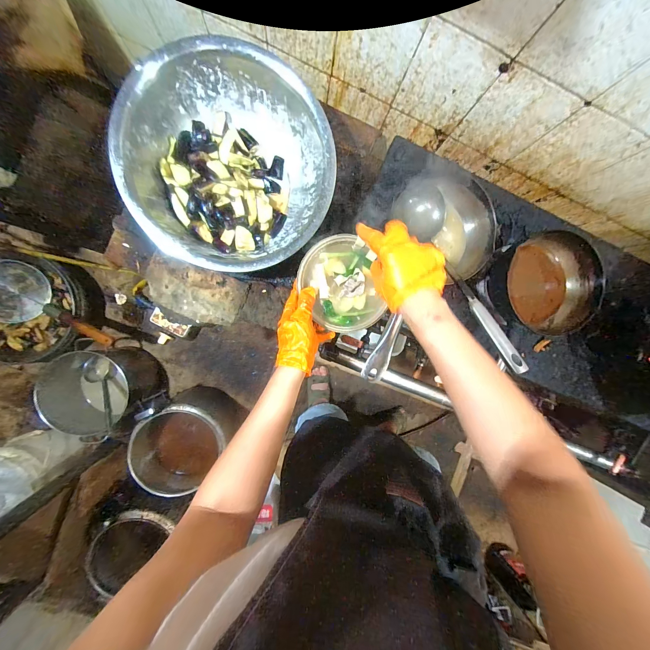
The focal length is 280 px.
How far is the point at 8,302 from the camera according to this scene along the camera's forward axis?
3.853ft

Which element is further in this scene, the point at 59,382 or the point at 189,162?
the point at 59,382

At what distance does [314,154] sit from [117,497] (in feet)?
4.94

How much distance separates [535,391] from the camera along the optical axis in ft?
2.38

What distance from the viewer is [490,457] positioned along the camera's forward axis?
0.29m

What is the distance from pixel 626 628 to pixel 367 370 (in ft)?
1.15

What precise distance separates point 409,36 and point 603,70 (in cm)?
30.8

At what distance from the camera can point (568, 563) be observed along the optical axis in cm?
22.4

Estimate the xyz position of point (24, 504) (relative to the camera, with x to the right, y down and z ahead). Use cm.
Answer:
(-99.6, 59.5, 92.9)

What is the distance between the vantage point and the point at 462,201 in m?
0.54

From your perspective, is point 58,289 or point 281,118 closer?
point 281,118

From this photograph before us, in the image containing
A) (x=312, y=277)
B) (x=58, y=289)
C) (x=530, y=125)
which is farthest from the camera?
(x=58, y=289)

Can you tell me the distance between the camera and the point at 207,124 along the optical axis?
622mm

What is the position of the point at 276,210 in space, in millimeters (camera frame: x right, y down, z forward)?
(-116, -271, 665)

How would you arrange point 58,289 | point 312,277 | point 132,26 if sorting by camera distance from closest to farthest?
point 312,277 → point 132,26 → point 58,289

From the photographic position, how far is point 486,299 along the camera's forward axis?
61.9 centimetres

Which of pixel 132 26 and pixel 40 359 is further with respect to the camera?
pixel 40 359

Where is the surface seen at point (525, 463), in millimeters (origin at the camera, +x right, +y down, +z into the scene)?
(193, 133, 269)

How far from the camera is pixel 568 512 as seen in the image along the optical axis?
0.24 m

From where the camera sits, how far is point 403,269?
36.1cm

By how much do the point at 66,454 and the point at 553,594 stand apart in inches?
61.77

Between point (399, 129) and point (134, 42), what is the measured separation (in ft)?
2.53

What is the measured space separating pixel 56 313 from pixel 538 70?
167.1 centimetres
